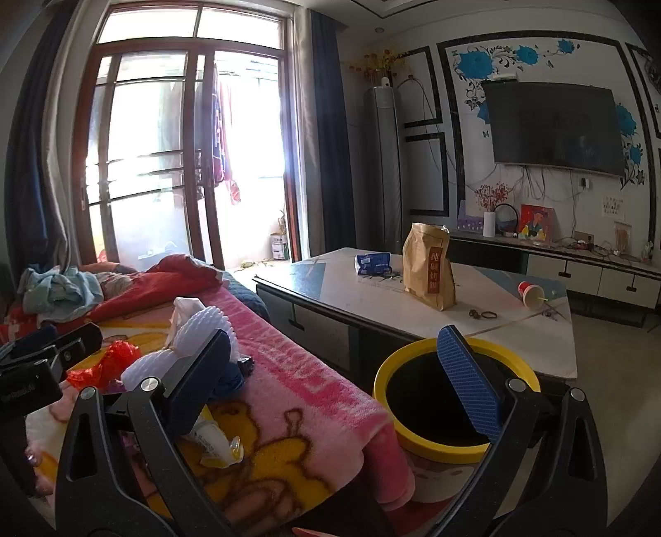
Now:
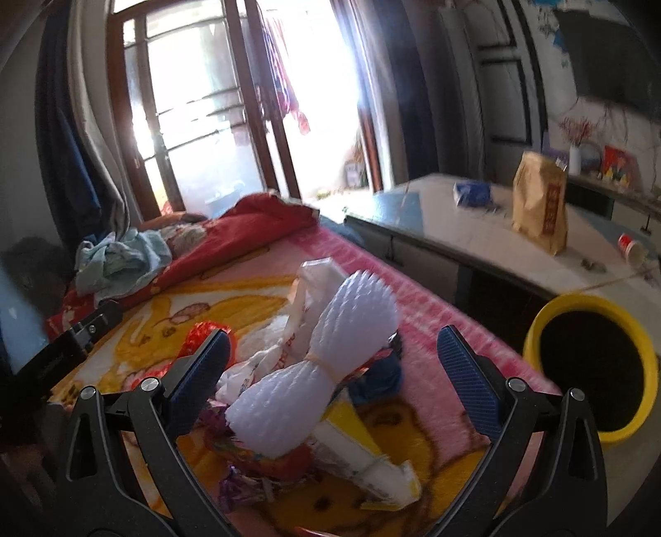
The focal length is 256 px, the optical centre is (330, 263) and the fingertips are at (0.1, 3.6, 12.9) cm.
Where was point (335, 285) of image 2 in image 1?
[195, 312]
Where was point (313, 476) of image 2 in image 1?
[175, 441]
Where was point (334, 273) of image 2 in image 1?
[197, 306]
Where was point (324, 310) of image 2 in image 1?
[184, 324]
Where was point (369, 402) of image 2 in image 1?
[220, 399]
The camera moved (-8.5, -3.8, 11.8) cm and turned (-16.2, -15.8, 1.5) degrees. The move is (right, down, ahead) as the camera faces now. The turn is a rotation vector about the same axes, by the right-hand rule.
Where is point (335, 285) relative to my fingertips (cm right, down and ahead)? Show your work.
Same point in image 1: (195, 312)
Lens distortion: too large to triangulate
Estimated depth ≈ 19.9 cm
Right of the camera = (x − centre x) × depth ÷ focal length = (335 − 330) × 19.9 ÷ 256 = 0.4 cm
Down from the camera = (y − centre y) × depth ÷ focal length = (285 − 263) × 19.9 ÷ 256 = 1.7 cm
From the fingertips = (right, down, depth) − fingertips = (0.4, 1.7, 19.9) − (0.1, 3.6, 12.9) = (0.3, -1.9, 7.0) cm
Between the fingers? no
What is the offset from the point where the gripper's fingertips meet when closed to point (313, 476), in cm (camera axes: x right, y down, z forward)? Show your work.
Same point in image 1: (175, 441)
Lens distortion: noticeable, but triangulation still works here
Without the rotation = (175, 441) rotated by (16.2, 15.8, -1.5) degrees = (275, 339)
Parallax in y = 339 − 476 = -137 px
Pixels from centre = 339 − 263 = 76 px
Depth = (focal length × move down − pixels from centre × move ahead) ÷ parallax = (256 × (-3.8) − 76 × 11.8) ÷ (-137) = (-972.8 − 896.8) ÷ (-137) = -1869.6 ÷ (-137) = 13.6 cm
Right of the camera ≈ -1.3 cm
Down from the camera ≈ 15.5 cm
From the fingertips = (right, down, depth) − fingertips = (-1.3, 15.5, 13.6) − (0.1, 3.6, 12.9) = (-1.4, 11.9, 0.7) cm
Between the fingers? no
